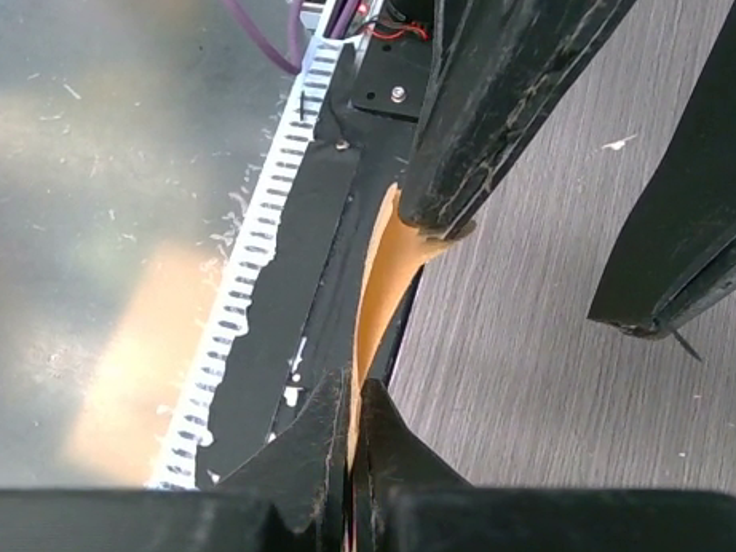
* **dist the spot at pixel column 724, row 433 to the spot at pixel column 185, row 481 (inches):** 13
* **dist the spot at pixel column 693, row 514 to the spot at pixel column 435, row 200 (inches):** 3
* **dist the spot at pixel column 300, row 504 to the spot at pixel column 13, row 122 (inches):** 21
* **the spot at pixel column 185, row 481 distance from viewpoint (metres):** 0.39
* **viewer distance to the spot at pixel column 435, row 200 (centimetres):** 10
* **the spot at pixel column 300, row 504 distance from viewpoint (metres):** 0.07
